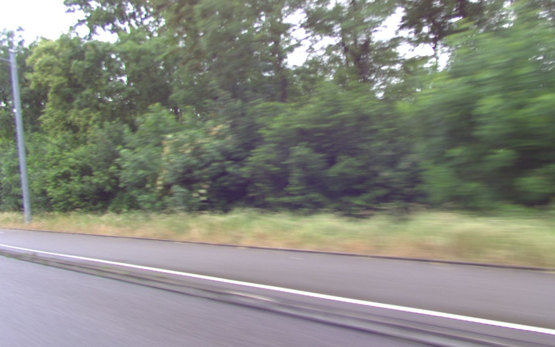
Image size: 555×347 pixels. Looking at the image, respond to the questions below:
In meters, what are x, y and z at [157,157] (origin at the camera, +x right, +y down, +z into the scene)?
(-4.27, -0.54, 15.72)

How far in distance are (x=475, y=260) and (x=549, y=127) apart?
3.67 metres

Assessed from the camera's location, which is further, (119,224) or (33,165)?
(33,165)

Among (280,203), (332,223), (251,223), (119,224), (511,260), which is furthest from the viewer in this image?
(119,224)

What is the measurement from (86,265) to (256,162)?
5.82m

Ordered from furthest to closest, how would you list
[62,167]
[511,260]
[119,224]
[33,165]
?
[33,165]
[62,167]
[119,224]
[511,260]

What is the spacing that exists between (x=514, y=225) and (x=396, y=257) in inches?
80.4

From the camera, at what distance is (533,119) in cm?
842

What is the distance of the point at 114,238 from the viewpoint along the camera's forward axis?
48.6ft

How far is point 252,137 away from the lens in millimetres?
15918

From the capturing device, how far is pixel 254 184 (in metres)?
14.8

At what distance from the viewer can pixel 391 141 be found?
13.5m

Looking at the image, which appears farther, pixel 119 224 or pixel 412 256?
pixel 119 224

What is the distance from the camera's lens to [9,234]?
791 inches

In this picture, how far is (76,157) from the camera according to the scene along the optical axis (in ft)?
74.1

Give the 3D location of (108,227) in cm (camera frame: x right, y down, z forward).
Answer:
(-624, 198, 1625)

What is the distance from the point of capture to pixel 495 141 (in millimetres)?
8961

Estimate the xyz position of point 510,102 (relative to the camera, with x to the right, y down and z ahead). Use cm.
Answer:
(492, -145, 883)

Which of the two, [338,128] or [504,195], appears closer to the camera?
[504,195]

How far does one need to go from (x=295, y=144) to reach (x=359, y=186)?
2299 millimetres

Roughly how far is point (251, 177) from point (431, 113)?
20.4ft

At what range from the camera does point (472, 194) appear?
414 inches

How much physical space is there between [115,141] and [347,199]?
43.3 ft
